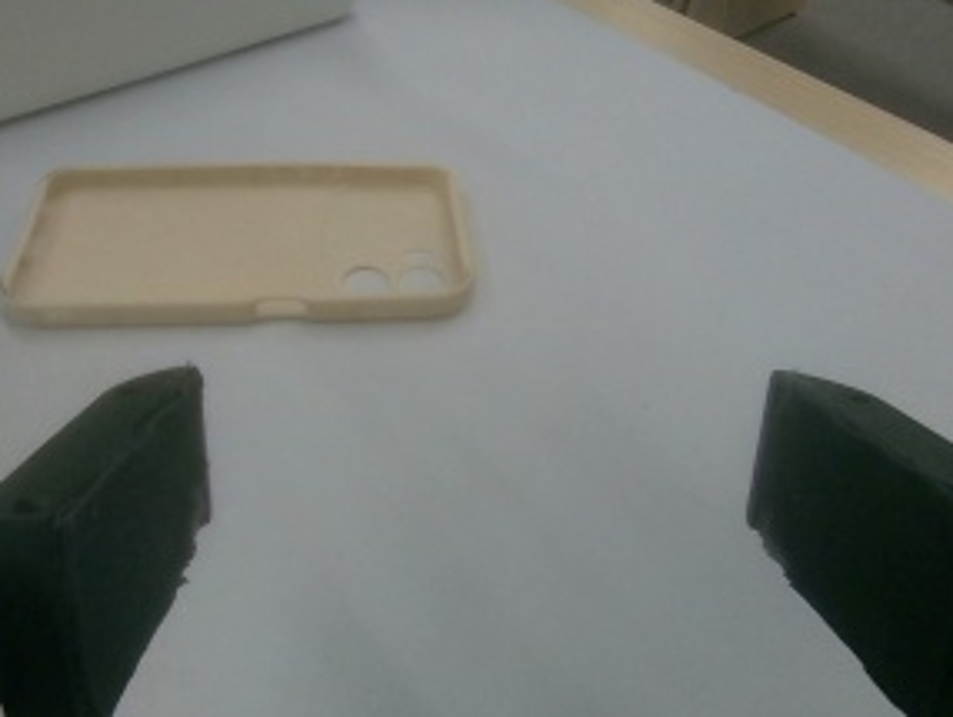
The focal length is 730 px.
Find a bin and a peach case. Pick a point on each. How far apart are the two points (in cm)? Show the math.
Bin: pixel (44, 35), depth ~ 31.0 cm
Peach case: pixel (241, 245), depth ~ 28.4 cm
Difference in the image plane ~ 13.2 cm
Depth difference = 31.0 - 28.4 = 2.6 cm
Total distance = sqrt(difference in the image plane**2 + depth difference**2) = sqrt(13.2**2 + 2.6**2) = 13.5 cm
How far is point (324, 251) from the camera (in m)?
0.284
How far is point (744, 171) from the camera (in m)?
0.335
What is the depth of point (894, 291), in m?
0.286
